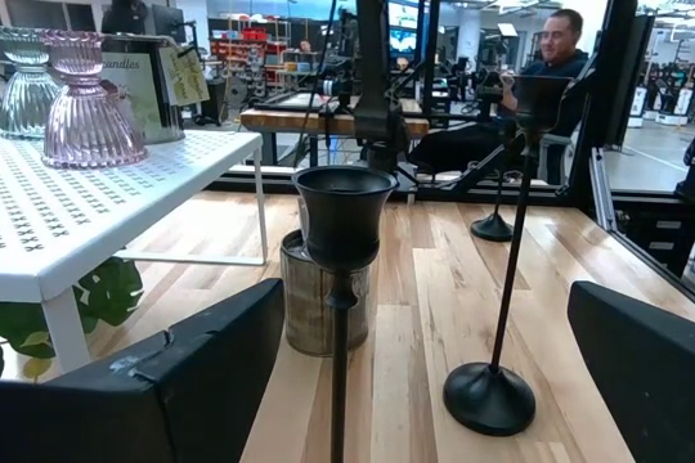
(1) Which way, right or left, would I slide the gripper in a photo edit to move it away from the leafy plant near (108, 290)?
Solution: right
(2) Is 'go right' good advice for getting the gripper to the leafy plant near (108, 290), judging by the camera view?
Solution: no
